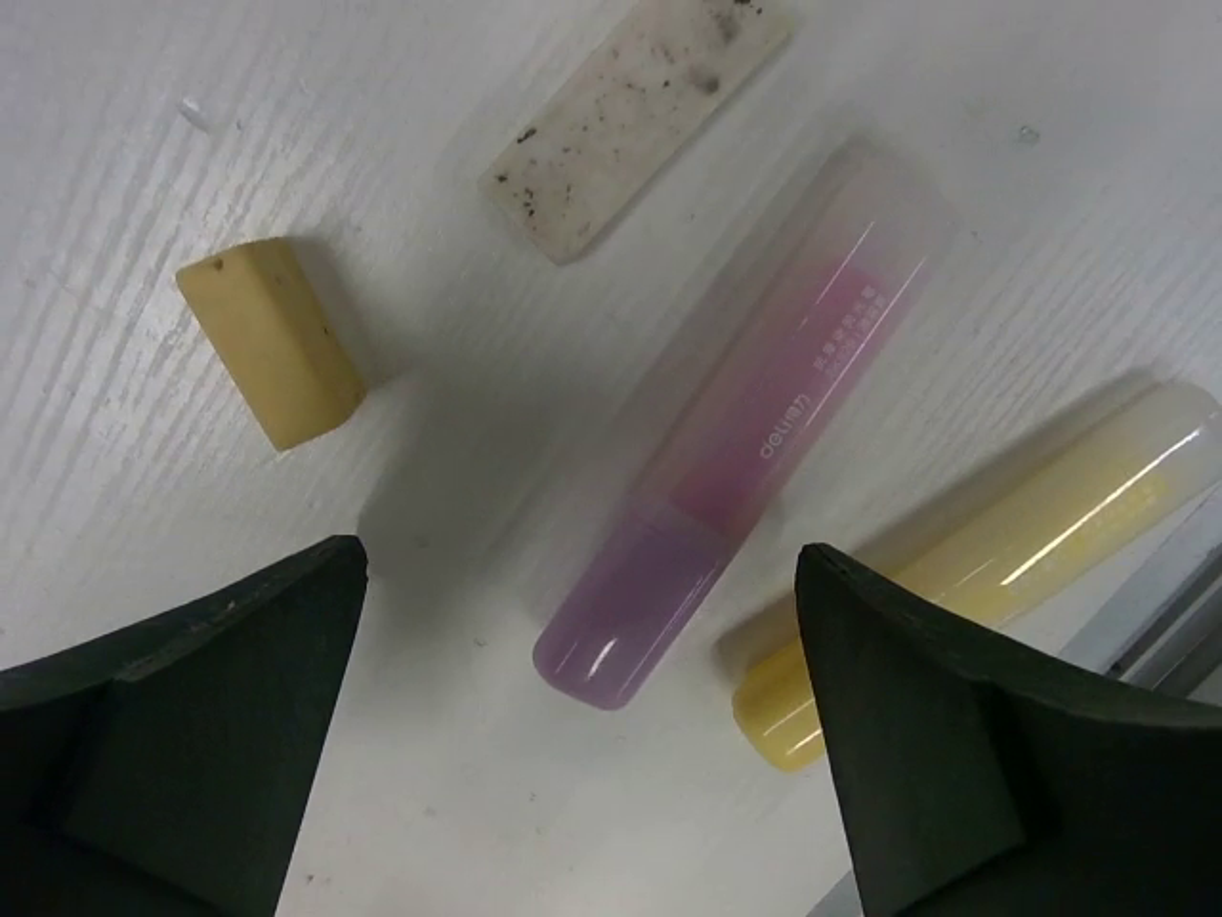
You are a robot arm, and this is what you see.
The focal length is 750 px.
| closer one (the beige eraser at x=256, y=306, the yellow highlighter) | the beige eraser |
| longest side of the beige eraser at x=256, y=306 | 3.1 cm |
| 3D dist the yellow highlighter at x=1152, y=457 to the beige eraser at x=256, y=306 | 17.5 cm |
